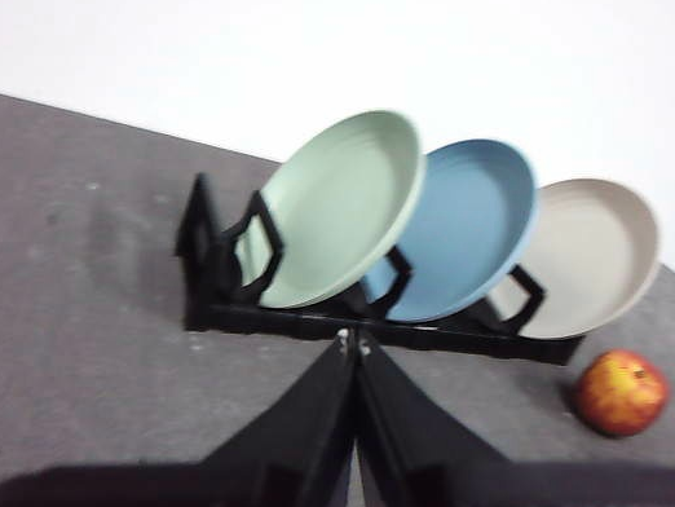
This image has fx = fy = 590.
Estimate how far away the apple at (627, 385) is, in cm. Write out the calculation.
Actual size ≈ 7.6 cm
Edges: (596, 427), (646, 360)
Size in pixels = √((646 − 596)² + (427 − 360)²) = 84 px
Distance from the camera = focal length × actual size / size in pixels = 590 × 7.6 / 84 = 53.4 cm
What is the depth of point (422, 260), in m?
0.553
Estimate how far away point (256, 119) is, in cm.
81.9
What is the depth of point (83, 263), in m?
0.466
